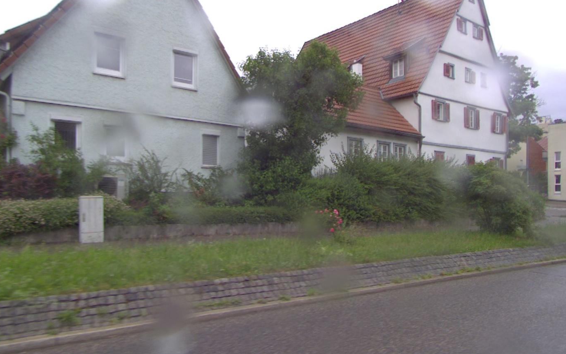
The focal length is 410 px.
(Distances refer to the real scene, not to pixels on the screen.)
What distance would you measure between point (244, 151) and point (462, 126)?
50.7 feet

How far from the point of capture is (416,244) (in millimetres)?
8322

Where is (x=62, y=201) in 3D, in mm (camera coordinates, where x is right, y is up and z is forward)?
(-4784, -509, 8357)

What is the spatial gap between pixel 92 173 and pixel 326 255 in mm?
6225

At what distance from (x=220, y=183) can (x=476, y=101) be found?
18.3 m

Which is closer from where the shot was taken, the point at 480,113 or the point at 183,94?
the point at 183,94

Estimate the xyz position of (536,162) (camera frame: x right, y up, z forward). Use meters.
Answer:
(39.07, 2.04, 67.58)

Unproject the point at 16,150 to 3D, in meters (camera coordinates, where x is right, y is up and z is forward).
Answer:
(-6.61, 0.65, 9.47)

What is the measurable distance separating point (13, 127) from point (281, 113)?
7507 mm

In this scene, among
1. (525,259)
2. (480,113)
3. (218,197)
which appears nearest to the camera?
(525,259)

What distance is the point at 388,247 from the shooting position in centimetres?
798

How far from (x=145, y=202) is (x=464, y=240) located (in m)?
7.49

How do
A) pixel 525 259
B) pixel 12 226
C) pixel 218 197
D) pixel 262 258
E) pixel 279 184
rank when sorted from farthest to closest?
pixel 279 184, pixel 218 197, pixel 525 259, pixel 12 226, pixel 262 258

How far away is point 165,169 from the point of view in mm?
12029

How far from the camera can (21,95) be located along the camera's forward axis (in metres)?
9.58

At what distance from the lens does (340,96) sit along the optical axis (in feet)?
40.3

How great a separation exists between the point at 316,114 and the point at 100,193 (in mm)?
7358

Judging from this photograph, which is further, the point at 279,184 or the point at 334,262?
the point at 279,184

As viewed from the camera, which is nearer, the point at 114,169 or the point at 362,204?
the point at 114,169

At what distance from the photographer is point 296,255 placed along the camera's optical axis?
6.64m

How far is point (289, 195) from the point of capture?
12236 millimetres

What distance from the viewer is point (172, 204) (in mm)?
10537

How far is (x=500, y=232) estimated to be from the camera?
1121 cm
